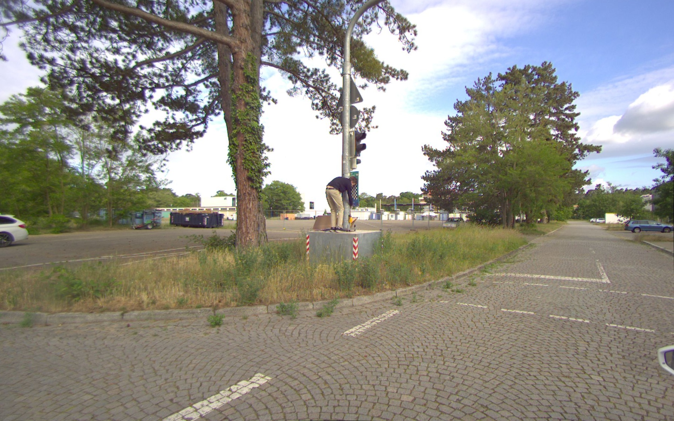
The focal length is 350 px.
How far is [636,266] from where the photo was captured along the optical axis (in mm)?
10380

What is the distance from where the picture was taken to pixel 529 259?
12189mm

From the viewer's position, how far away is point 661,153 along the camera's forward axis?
24663 millimetres

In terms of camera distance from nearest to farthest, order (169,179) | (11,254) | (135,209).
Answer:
(11,254) < (169,179) < (135,209)

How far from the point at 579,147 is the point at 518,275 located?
39.9 m

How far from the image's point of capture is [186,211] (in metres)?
38.3

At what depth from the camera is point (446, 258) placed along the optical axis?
32.3ft

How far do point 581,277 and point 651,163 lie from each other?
85.0ft

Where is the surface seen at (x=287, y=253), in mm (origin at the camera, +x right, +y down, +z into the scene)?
(-1235, 917, 8204)

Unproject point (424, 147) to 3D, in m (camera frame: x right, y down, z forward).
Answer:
(11.40, -8.42, 46.22)

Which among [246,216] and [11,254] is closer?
[246,216]

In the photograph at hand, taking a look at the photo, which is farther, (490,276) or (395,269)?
(490,276)

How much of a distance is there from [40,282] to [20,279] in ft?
1.12

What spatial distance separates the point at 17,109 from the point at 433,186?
38169 millimetres

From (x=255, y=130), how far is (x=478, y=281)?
7.13 meters

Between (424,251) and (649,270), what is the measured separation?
21.6ft

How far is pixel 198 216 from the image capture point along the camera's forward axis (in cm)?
3723

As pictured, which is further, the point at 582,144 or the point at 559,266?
the point at 582,144

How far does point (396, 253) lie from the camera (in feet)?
30.7

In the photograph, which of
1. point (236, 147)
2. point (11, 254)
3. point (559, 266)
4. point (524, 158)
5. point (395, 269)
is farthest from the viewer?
point (524, 158)

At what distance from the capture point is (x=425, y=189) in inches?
1771

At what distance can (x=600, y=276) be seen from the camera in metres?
8.72

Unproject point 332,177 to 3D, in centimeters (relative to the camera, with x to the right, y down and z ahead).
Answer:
(-15, -81, 816)
